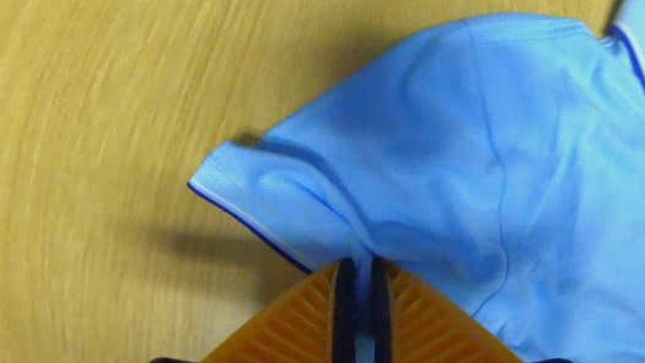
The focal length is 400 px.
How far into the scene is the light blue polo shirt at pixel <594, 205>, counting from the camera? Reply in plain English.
The z-distance from the camera to the light blue polo shirt at pixel <594, 205> is 143 millimetres.
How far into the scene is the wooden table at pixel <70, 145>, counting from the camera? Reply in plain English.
The z-distance from the camera to the wooden table at pixel <70, 145> is 158 millimetres.
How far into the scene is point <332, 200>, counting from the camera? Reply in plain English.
The z-distance from the camera to point <332, 200> is 147 millimetres.
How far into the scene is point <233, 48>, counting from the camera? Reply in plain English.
The z-distance from the camera to point <233, 48> is 160 millimetres.
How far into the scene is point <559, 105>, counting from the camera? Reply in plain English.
The z-distance from the camera to point <559, 105> is 145 millimetres.
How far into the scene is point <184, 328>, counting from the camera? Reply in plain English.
The z-distance from the camera to point <184, 328> is 147 millimetres.
